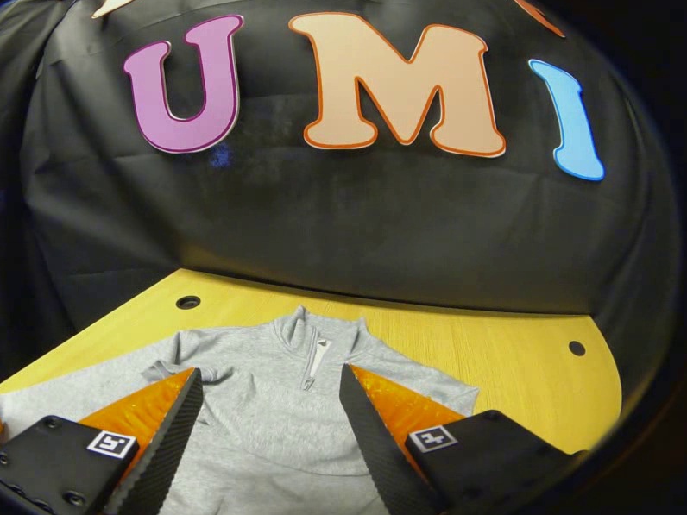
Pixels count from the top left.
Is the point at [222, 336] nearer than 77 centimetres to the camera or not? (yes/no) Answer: Yes
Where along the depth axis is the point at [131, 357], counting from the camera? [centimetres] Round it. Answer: 32 centimetres
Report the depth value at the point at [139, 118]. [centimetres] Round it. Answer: 38 centimetres
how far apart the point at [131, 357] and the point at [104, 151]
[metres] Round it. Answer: 0.50 metres
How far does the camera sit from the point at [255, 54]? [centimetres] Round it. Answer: 35 centimetres
